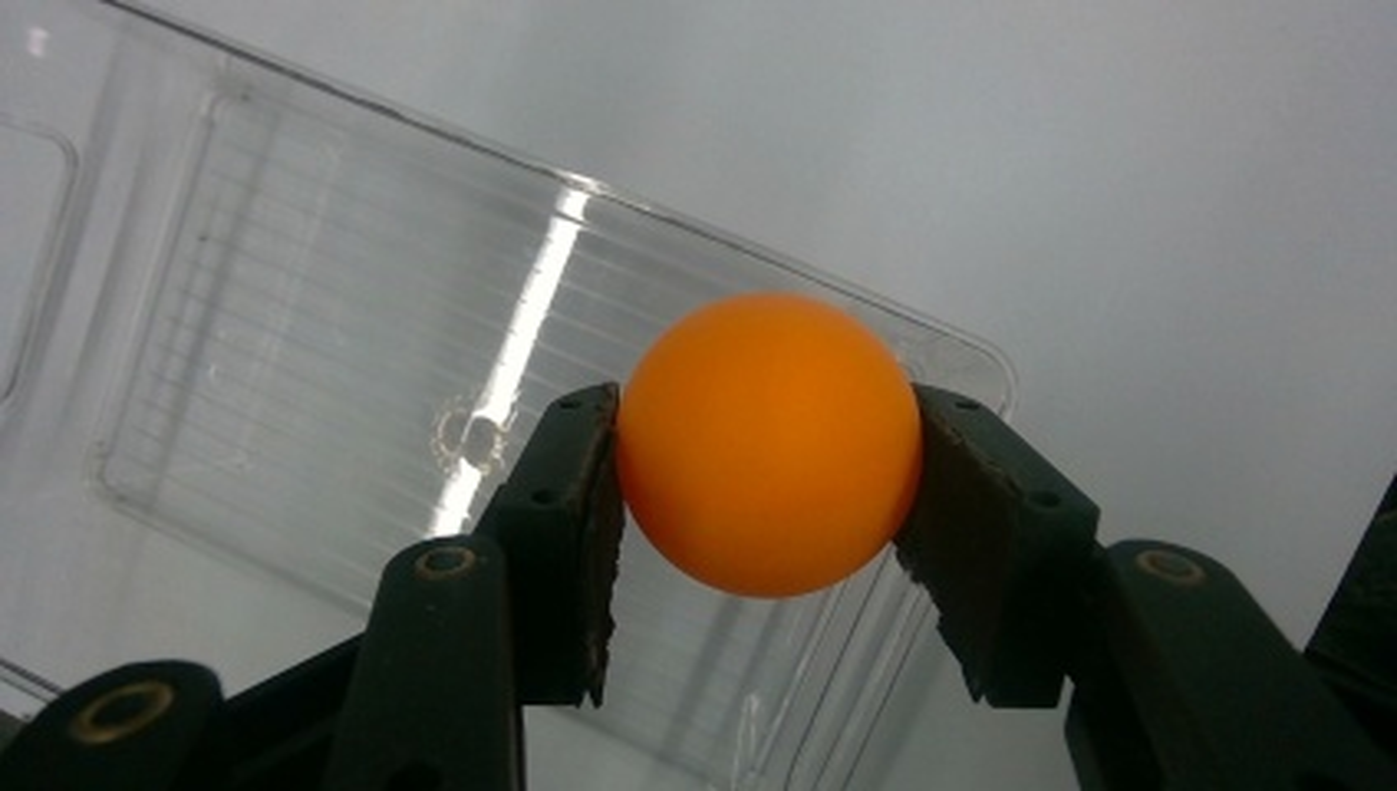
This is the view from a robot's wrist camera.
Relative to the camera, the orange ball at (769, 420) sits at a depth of 2.9 inches.
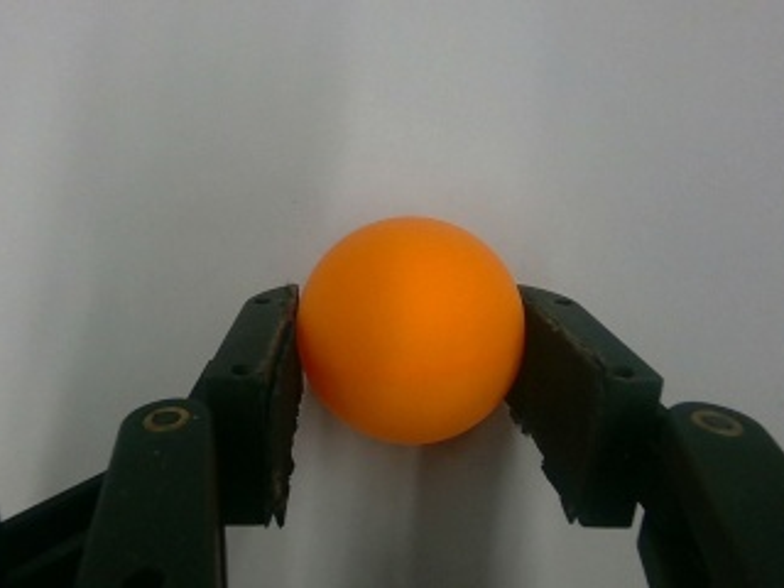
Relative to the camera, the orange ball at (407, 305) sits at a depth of 2.9 inches.
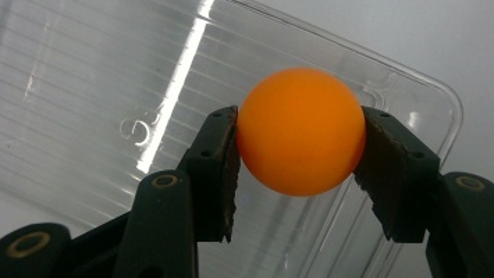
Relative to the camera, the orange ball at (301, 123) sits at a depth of 2.9 inches.
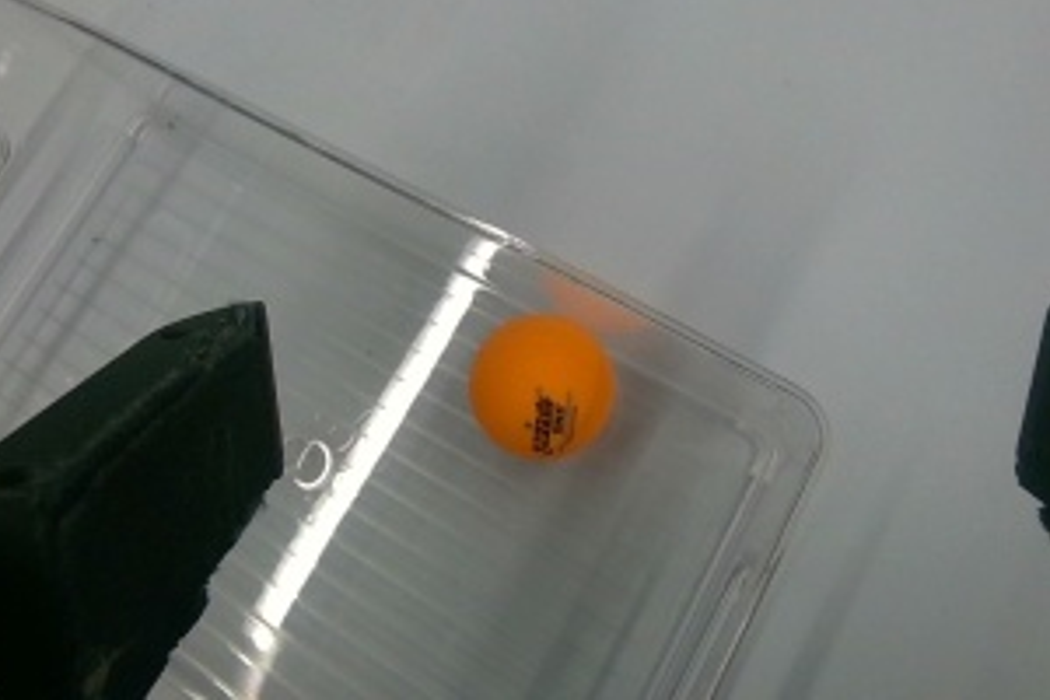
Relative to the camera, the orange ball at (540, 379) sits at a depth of 7.7 inches.
